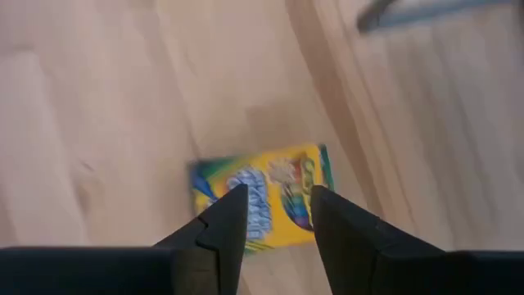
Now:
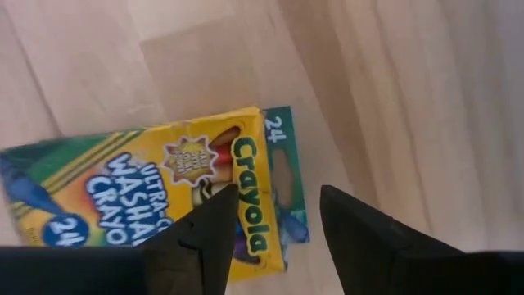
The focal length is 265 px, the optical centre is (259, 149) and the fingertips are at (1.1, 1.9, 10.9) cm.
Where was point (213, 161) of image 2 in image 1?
[291, 171]
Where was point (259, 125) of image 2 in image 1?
[316, 151]
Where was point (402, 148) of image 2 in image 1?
[391, 172]
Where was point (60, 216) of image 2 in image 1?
[212, 198]
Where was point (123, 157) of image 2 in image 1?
[246, 167]
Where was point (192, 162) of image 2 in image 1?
[281, 171]
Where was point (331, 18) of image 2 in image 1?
[344, 96]
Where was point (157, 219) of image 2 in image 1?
[260, 202]
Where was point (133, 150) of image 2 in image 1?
[251, 163]
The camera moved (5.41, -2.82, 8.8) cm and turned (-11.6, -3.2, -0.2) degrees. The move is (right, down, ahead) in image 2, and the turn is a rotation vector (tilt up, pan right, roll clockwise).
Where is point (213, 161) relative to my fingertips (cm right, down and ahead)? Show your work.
In image 1: (291, 171)
Lens distortion: small
With the camera's turn undone = (291, 171) rotated by (11.6, 3.2, 0.2) degrees = (306, 117)
Disparity in x = 306 - 213 = 93 px
Pixels from centre = 306 - 259 = 47 px
Depth = (focal length × move right - pixels from centre × move ahead) / disparity = (265 × 5.41 - 47 × 8.8) / 93 = (1433.65 - 413.6) / 93 = 1020.05 / 93 = 11.0 cm
Right of the camera = (x - centre x) × depth / focal length = (213 - 259) × 11.0 / 265 = -1.9 cm
Down from the camera = (y - centre y) × depth / focal length = (161 - 149) × 11.0 / 265 = 0.5 cm
Offset = (right, down, depth) - fingertips = (-1.9, 0.5, 11.0) - (1.1, 1.9, 10.9) = (-3.0, -1.4, 0.1) cm
Between the fingers? maybe
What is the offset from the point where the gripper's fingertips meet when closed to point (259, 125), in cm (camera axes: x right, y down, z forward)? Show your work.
In image 1: (316, 151)
Lens distortion: small
With the camera's turn undone = (316, 151) rotated by (11.6, 3.2, 0.2) degrees = (333, 97)
Disparity in x = 333 - 259 = 74 px
Pixels from centre = 333 - 259 = 74 px
Depth = (focal length × move right - pixels from centre × move ahead) / disparity = (265 × 5.41 - 74 × 8.8) / 74 = (1433.65 - 651.2) / 74 = 782.45 / 74 = 10.6 cm
Right of the camera = (x - centre x) × depth / focal length = (259 - 259) × 10.6 / 265 = 0.0 cm
Down from the camera = (y - centre y) × depth / focal length = (125 - 149) × 10.6 / 265 = -1.0 cm
Offset = (right, down, depth) - fingertips = (0.0, -1.0, 10.6) - (1.1, 1.9, 10.9) = (-1.1, -2.9, -0.3) cm
Between the fingers? no
